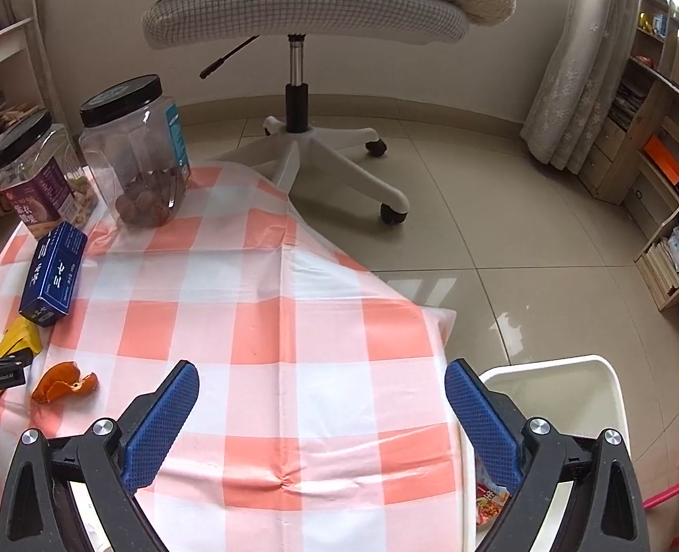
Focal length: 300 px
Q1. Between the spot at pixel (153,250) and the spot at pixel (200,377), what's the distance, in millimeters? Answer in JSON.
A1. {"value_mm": 155}

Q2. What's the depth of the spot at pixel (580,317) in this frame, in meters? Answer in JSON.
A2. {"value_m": 0.603}

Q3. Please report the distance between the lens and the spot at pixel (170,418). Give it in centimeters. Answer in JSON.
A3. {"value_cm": 7.9}

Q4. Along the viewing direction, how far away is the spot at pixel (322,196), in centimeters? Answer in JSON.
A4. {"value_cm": 75.2}

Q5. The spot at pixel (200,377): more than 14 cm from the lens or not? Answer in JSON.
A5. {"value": true}

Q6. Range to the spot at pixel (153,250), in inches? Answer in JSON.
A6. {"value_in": 10.9}

